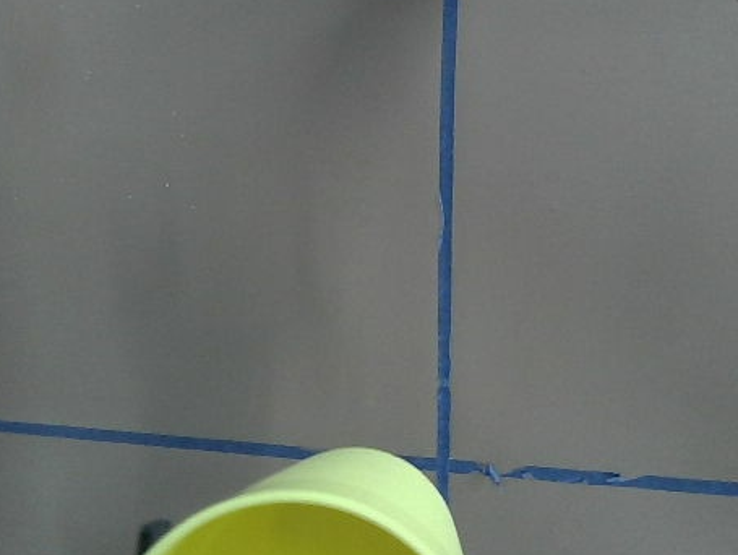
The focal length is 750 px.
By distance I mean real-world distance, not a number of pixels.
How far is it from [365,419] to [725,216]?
0.288 m

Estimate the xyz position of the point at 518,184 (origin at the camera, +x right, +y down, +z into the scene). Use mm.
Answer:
(103, -65, 514)

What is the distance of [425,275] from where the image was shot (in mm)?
536

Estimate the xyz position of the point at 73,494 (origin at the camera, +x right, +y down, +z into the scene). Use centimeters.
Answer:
(-23.9, 17.5, 62.4)

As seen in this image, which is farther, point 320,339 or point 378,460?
point 320,339

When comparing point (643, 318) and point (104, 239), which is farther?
point (104, 239)

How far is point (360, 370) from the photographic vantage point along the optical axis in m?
0.554

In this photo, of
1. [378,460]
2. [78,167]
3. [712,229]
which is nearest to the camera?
[378,460]

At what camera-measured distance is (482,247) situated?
1.718ft

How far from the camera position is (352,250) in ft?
1.795

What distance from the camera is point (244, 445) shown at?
0.583 m

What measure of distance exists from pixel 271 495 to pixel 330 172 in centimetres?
37.7

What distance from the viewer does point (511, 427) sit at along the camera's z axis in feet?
1.743

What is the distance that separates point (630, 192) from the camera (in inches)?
19.52

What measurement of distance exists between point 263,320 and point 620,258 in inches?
10.34

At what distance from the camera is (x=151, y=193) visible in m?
0.582

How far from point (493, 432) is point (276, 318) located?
18.0 centimetres

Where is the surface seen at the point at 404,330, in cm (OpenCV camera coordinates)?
(2.6, 3.8, 54.3)

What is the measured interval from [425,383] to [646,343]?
0.156 metres

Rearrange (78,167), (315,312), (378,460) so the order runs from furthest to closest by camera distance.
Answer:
(78,167)
(315,312)
(378,460)

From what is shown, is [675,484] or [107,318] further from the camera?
[107,318]

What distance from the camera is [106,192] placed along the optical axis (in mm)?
591

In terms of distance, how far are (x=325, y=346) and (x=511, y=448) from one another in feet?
0.505
